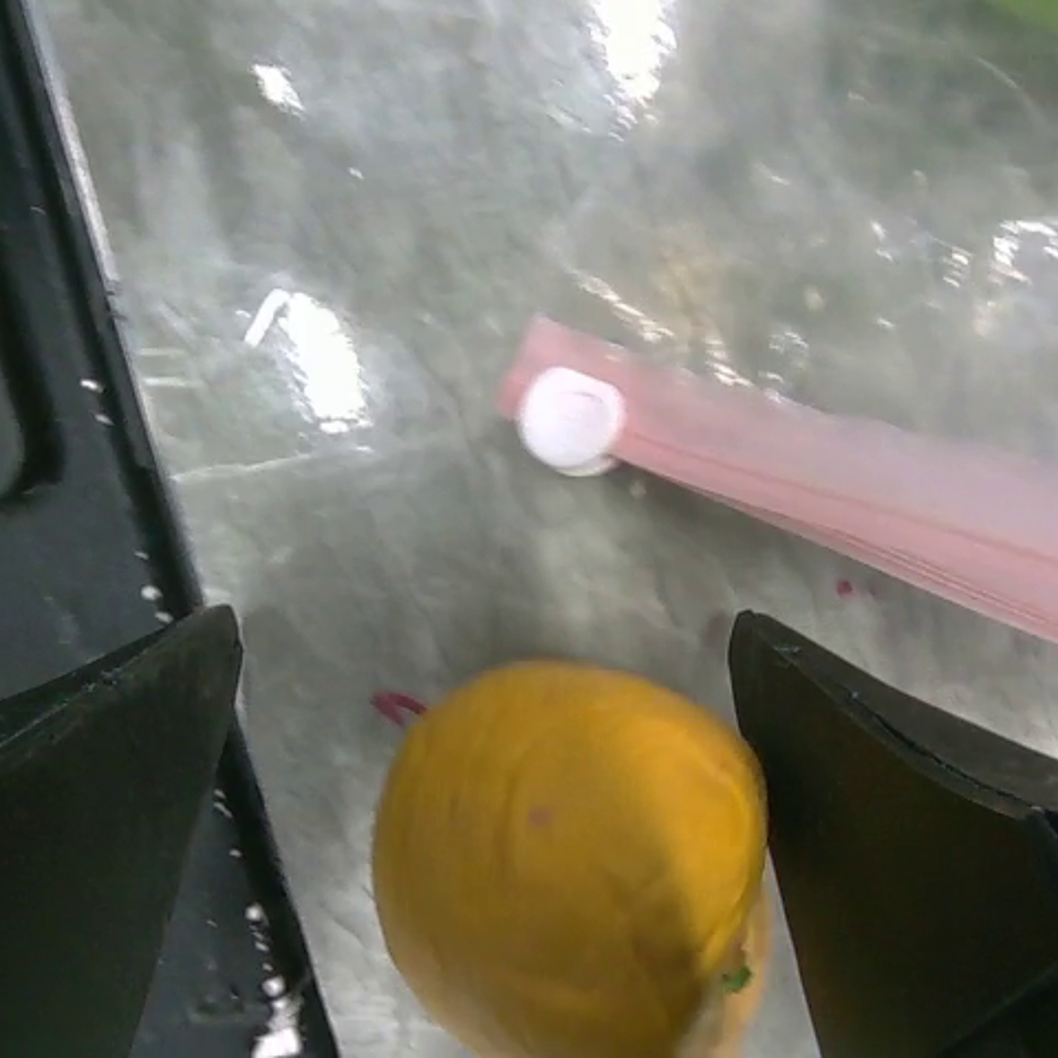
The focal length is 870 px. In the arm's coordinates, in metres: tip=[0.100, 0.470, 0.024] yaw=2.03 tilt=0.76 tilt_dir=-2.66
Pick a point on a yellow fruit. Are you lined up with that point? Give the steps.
Yellow fruit: pixel (574, 827)
Where the gripper would land, going straight down: (480, 631)
Gap right in the picture ~ 0.014 m
Gap up in the picture ~ -0.012 m
Picture right, in the arm's axes = (cos(yaw), sin(yaw)) = (cos(2.03), sin(2.03)) = (-0.443, 0.896)
Picture up, in the arm's axes = (-sin(yaw), cos(yaw)) = (-0.896, -0.443)
Move = gap right * picture right + gap up * picture up = 0.014 * (-0.443, 0.896) + (-0.012) * (-0.896, -0.443) = (0.005, 0.018) m
Target = tip + move = (0.100, 0.470) + (0.005, 0.018) = (0.105, 0.488) m
Length of the move = sqrt(0.005**2 + 0.018**2) = 0.019 m
Lined up (within 0.02 m)? 0.019 < 0.02, so yes
